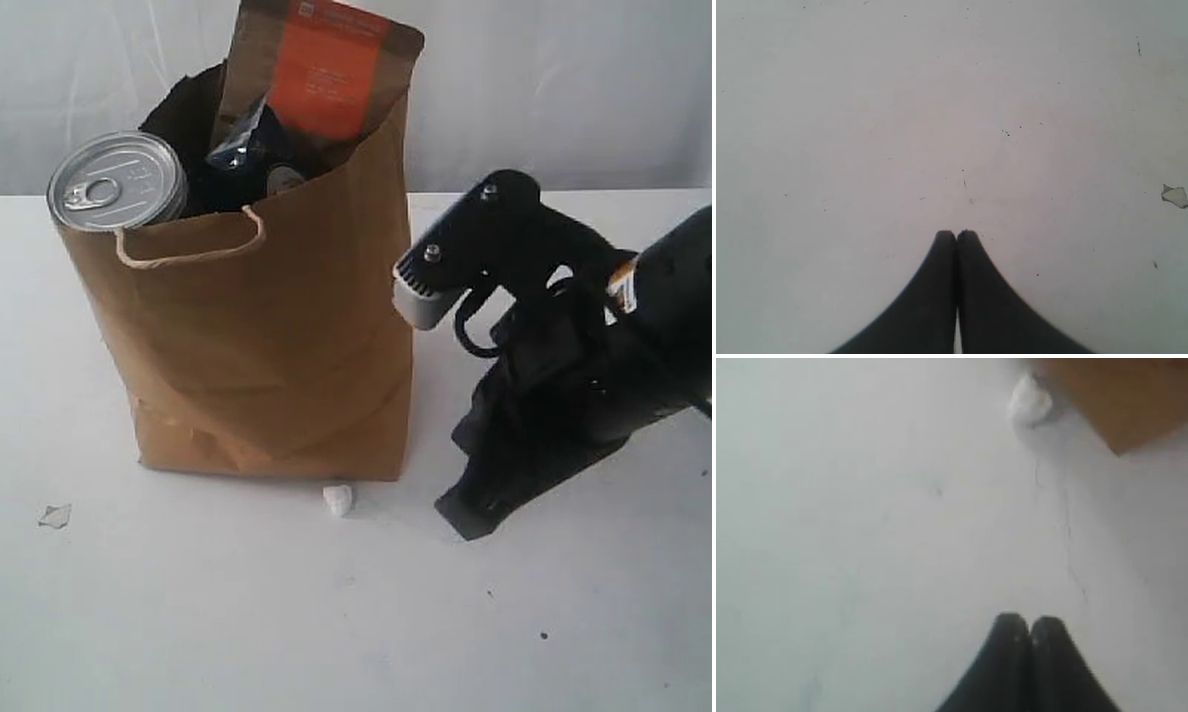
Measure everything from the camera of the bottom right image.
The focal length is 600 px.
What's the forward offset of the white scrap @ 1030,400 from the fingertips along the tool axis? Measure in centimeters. 18.9
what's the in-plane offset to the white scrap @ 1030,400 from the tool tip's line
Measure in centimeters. right 0.7, up 2.1
